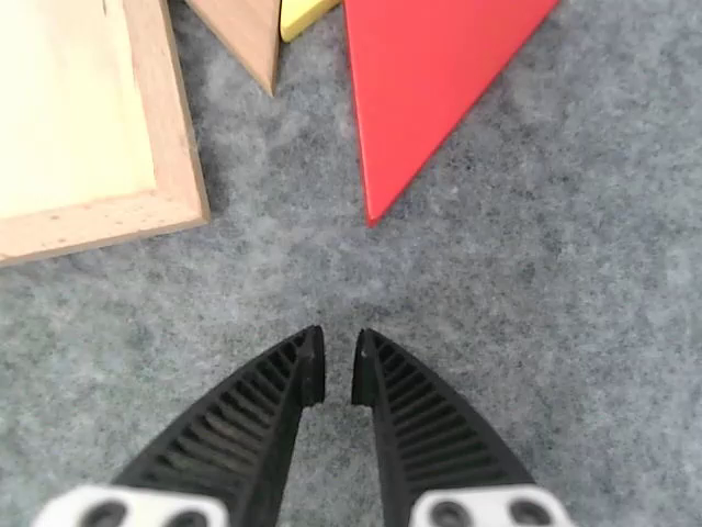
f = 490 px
1. From the viewpoint of this shot, is point x=15, y=243 under 9 centimetres away? Return a boolean.
false
2. i need the depth for point x=103, y=58
Answer in centimetres. Roughly is fine.
13 centimetres
3. Estimate the camera's range to point x=224, y=421. Answer in centimetres. Roughly is fine.
9 centimetres
4. What's the z-distance of point x=114, y=389 from the camera? Answer in centimetres. Roughly is fine.
13 centimetres
5. What depth would a depth sensor at the camera report for point x=106, y=456? Answer in centimetres. Roughly is fine.
13 centimetres
6. depth from camera for point x=517, y=89
Answer in centimetres. Roughly is fine.
15 centimetres
7. I'm checking: point x=663, y=394 further than 33 centimetres from the camera? Return a boolean.
false
8. Say how far point x=663, y=394 is from point x=106, y=456. Answer in centimetres. Roughly is fine.
15 centimetres
